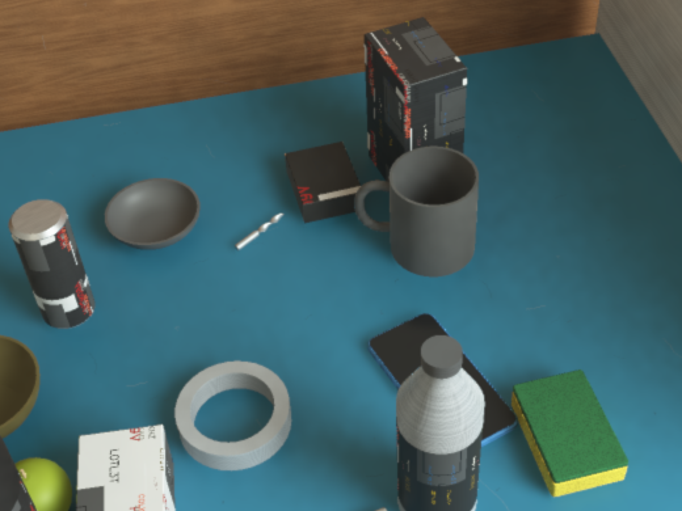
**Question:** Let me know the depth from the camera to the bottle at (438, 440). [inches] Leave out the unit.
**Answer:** 32.1

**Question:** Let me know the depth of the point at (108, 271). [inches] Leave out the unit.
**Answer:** 44.9

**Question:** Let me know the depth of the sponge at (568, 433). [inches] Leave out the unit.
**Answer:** 37.2

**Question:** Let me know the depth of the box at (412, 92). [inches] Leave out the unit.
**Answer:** 42.0

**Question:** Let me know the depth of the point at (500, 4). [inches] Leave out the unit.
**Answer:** 54.3

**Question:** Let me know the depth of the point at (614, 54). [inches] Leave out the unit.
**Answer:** 53.0

